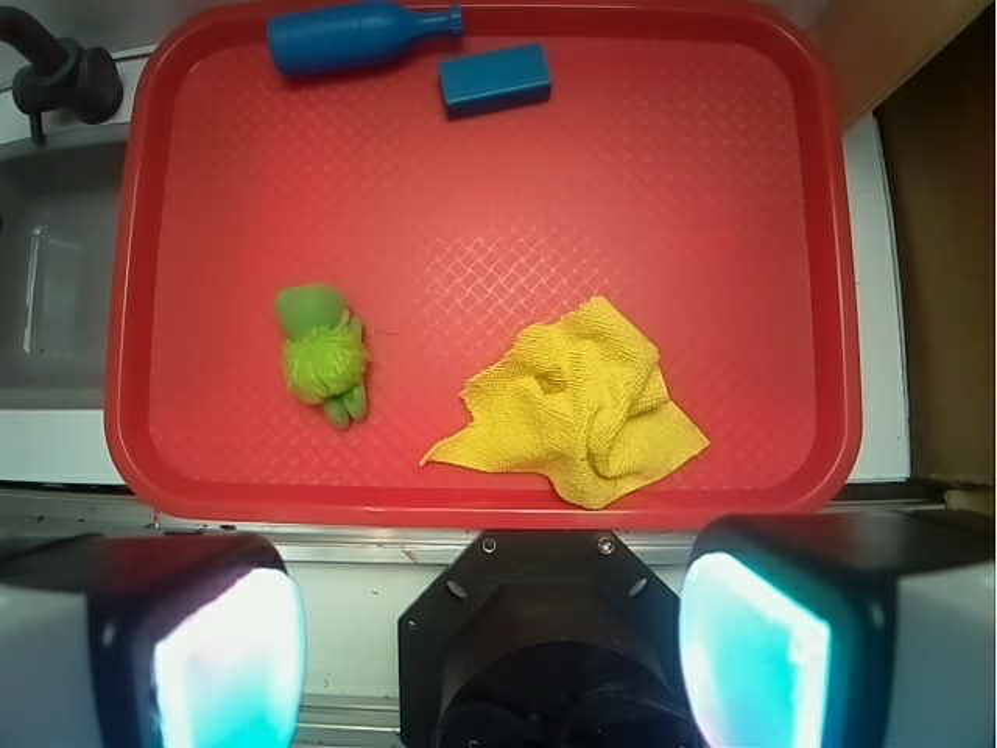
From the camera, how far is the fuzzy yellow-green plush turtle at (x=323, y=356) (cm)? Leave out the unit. 26.7
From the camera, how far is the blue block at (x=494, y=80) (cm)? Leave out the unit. 29.5
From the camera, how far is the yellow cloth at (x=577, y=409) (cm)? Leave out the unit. 25.4
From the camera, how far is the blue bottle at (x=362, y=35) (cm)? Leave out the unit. 29.0
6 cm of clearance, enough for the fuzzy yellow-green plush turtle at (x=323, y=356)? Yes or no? yes
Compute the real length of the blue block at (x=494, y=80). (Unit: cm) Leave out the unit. 6.4
